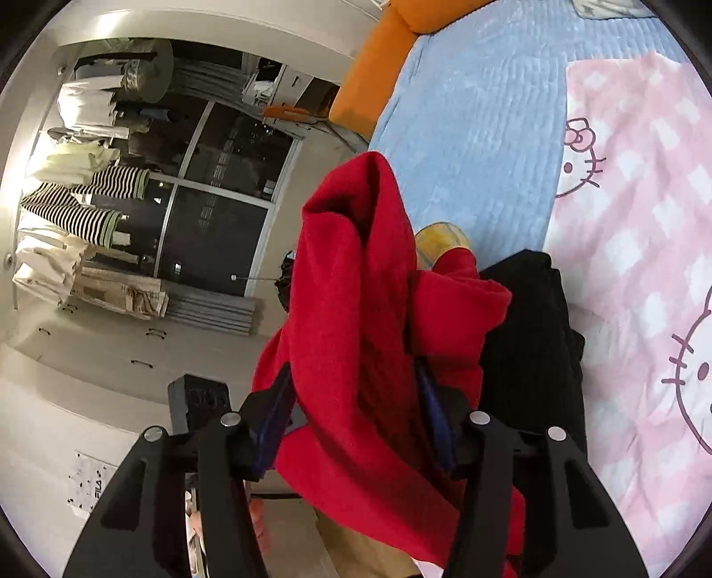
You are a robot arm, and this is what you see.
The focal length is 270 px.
Question: Next: the spot at pixel 218,148 or the spot at pixel 134,340, which is closer to the camera? Format: JSON
Answer: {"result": "spot at pixel 134,340"}

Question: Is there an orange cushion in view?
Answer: Yes, there is an orange cushion near the top.

Question: Depth order question: does the black garment at pixel 525,334 come after the spot at pixel 242,180 going away from the camera? Format: JSON
Answer: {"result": false}

Question: Give me the depth of the spot at pixel 196,368. (in metres) Format: JSON
Answer: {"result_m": 1.61}

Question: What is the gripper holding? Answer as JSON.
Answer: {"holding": "red cloth"}

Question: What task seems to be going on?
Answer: Handling clothes on a bed

